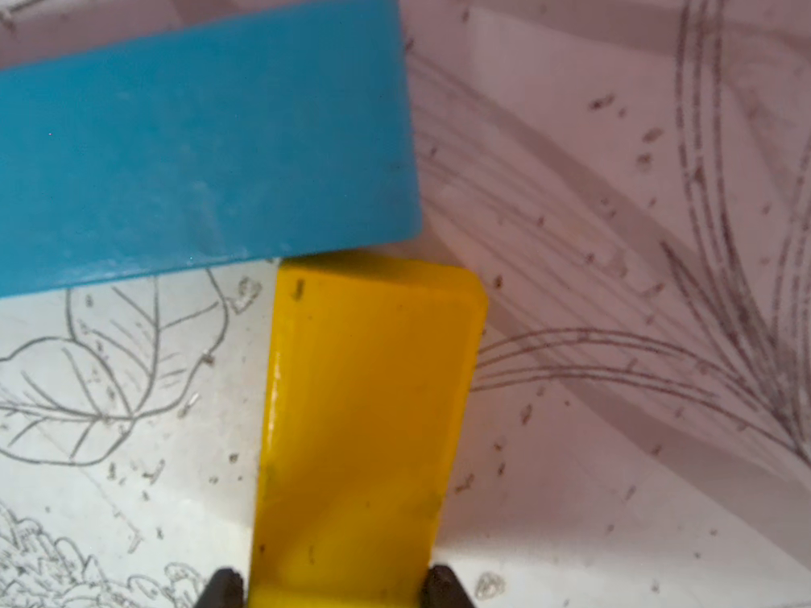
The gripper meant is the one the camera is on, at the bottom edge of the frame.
Along the hand's own axes, what displacement gets it to the blue block at (97, 153)? Use a full sentence.

In the tool frame, the blue block at (97, 153) is offset from the fingertips by 3.4 cm left, 7.0 cm up and 1.3 cm forward.

I'm trying to aim at the yellow block at (366, 421) — tell me the sideways and up/down shift. Use a full sentence.

In the plane normal to the approach direction, the tool must move to align with the yellow block at (366, 421) by 0.4 cm right and 3.4 cm up.

